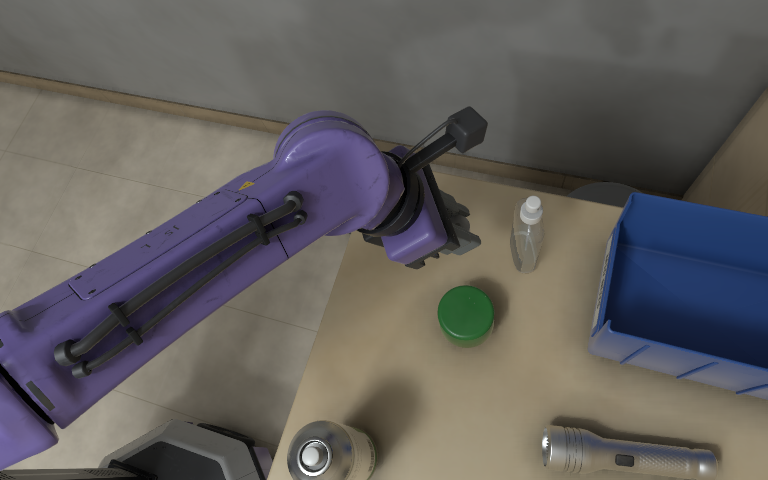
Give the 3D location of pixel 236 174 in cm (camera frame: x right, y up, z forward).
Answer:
(-49.9, 22.2, 187.5)

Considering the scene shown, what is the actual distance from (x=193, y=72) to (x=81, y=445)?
1154 millimetres

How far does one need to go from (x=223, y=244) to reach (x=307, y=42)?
1.183m

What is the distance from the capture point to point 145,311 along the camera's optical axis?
309 millimetres

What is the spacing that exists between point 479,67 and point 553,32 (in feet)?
0.677

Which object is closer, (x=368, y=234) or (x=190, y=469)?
(x=368, y=234)

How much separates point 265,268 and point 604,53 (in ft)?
3.347

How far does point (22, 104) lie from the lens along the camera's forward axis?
2.148 metres

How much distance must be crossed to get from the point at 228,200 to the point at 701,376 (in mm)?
507

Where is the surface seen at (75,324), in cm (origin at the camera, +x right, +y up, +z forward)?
(-15.9, -4.4, 28.6)

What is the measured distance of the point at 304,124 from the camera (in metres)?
0.390

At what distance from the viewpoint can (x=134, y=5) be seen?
146.6 centimetres

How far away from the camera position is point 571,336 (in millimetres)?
640

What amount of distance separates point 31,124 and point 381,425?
208.7cm

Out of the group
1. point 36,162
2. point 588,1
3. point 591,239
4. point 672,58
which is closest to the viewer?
point 591,239

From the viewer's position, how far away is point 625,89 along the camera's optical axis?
1210 millimetres

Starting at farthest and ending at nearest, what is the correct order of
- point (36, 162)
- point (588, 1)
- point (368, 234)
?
point (36, 162)
point (588, 1)
point (368, 234)

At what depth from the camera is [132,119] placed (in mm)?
2035

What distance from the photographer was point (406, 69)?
1375 mm

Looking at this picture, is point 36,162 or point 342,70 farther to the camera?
point 36,162

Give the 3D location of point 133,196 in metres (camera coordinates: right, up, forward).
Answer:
(-0.862, 0.150, 1.907)

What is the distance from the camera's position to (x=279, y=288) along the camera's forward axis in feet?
5.567

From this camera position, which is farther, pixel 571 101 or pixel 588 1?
pixel 571 101
